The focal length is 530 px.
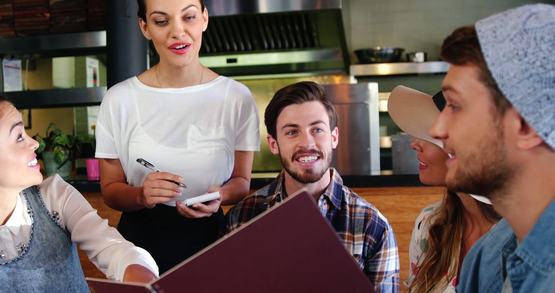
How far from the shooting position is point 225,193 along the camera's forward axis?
5.14ft

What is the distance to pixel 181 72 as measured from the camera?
1.63 m

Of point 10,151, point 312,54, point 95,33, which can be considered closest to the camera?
point 10,151

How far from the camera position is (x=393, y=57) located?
5.15 m

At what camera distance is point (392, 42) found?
5.63m

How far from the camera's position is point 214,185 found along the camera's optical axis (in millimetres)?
1620

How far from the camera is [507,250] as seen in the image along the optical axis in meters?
0.92

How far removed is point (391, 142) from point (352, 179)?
2116mm

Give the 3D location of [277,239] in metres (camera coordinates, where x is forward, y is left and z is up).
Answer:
(0.78, 0.00, -0.14)

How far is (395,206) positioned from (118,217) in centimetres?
155

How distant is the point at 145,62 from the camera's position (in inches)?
130

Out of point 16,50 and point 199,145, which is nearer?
point 199,145

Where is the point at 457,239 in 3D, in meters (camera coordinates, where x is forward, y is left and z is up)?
(1.48, -0.51, -0.26)

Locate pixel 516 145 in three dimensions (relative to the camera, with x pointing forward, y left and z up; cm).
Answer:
(78, -36, 0)

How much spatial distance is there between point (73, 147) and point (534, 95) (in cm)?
331

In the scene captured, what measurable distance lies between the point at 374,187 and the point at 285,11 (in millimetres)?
1695

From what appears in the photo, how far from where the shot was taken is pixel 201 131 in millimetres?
1612

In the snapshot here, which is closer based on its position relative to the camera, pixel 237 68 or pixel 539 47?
pixel 539 47

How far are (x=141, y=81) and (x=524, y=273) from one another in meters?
1.25

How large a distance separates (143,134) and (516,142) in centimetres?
113

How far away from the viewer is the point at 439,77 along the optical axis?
5.48m

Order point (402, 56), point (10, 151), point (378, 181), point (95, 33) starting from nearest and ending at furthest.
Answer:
point (10, 151) → point (378, 181) → point (95, 33) → point (402, 56)
